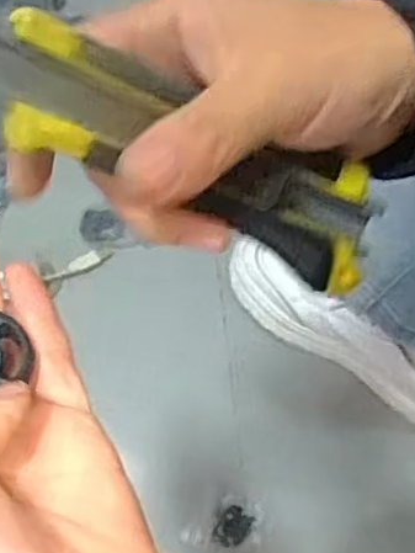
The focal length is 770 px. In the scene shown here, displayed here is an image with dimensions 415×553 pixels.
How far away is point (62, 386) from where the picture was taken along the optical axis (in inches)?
8.25

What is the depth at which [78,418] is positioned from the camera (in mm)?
206

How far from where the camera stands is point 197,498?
0.665m

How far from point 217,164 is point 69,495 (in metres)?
0.091

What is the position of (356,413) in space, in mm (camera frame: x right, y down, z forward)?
(129, 121, 696)

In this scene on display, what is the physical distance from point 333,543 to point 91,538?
1.709 feet

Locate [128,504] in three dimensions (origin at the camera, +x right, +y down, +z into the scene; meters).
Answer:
(-0.021, 0.058, 0.195)

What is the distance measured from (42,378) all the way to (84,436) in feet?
0.065

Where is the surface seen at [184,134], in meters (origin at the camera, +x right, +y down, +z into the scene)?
(-0.006, -0.034, 0.185)

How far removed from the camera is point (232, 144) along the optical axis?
0.188m

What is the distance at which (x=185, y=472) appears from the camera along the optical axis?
2.206 ft

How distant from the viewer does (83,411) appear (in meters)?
0.208

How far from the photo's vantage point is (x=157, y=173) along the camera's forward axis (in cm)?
18.2

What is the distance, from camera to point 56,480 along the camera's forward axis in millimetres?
193

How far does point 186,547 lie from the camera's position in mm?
644
